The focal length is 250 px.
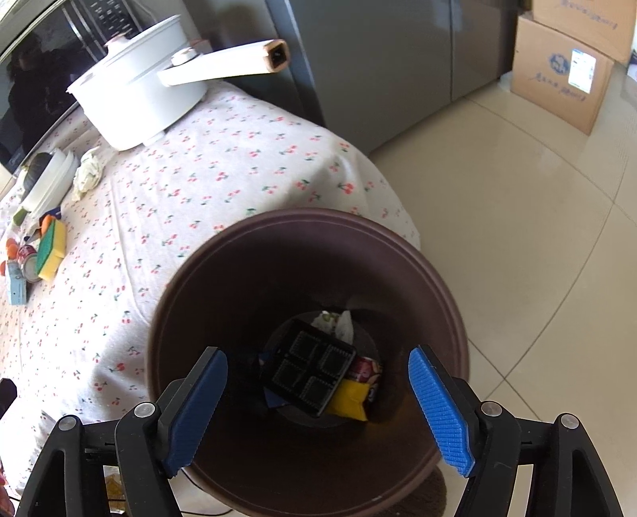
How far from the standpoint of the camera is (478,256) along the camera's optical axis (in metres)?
0.455

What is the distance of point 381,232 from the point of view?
23.1cm

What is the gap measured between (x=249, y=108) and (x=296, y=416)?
0.441 m

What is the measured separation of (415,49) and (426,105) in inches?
6.31

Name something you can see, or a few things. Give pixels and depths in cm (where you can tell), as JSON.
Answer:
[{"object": "black plastic tray", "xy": [309, 372]}, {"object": "brown trash bin", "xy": [438, 302], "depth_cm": 21.0}]

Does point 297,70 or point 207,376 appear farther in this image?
point 297,70

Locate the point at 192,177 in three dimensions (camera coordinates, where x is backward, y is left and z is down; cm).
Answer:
(-32.5, 16.1, -11.4)

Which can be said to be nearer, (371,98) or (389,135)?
(371,98)

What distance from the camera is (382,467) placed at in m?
0.190

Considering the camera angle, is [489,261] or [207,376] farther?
[489,261]

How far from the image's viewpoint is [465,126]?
0.619 metres

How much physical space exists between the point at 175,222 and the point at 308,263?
15.9 centimetres

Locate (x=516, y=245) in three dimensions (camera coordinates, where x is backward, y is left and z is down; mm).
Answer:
(-446, -389, -40)

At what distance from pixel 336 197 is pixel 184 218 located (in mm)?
170

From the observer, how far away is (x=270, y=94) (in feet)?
1.718

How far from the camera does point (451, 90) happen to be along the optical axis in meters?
0.602

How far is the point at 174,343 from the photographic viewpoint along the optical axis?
224 mm

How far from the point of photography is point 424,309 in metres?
0.233
